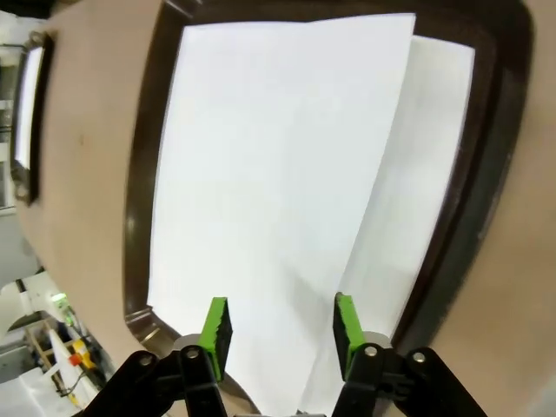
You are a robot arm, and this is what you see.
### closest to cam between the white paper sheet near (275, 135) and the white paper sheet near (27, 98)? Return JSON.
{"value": "white paper sheet near (275, 135)"}

